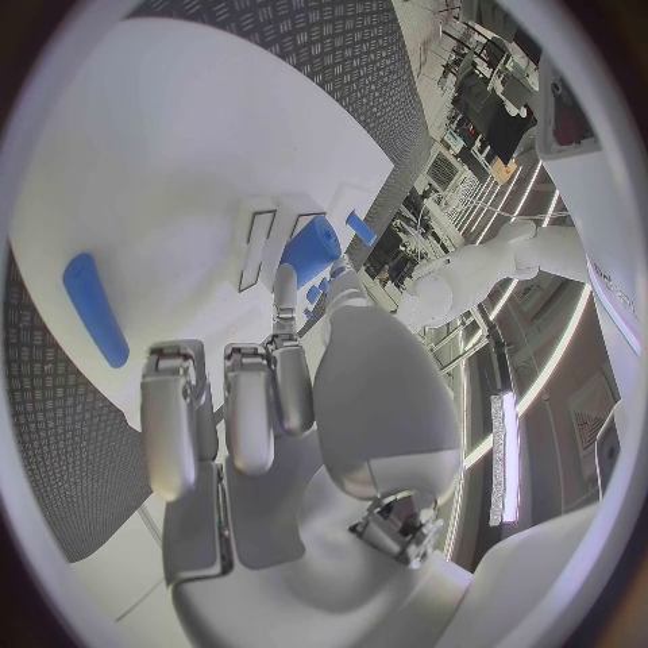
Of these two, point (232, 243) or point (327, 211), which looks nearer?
point (232, 243)

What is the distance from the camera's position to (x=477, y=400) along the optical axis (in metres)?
1.604

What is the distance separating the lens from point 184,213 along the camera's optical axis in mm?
69

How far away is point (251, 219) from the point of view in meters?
0.095

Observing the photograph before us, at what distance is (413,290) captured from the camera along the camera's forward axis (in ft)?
1.057

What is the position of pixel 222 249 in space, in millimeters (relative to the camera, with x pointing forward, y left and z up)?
(105, 62, 39)

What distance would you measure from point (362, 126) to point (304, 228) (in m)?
0.106

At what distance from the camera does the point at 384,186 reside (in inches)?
11.37

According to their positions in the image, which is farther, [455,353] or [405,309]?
[455,353]

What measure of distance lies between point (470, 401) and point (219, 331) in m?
2.555

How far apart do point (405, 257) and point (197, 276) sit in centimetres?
182.4

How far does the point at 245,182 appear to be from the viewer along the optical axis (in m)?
0.087

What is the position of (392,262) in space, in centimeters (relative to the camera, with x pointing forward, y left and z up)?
(169.8, -74.6, 48.8)

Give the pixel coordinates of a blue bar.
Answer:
(99, 307)

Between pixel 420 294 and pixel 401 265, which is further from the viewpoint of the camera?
pixel 401 265

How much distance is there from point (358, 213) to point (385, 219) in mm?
288

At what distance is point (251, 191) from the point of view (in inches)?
3.72

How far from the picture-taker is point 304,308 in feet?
1.138
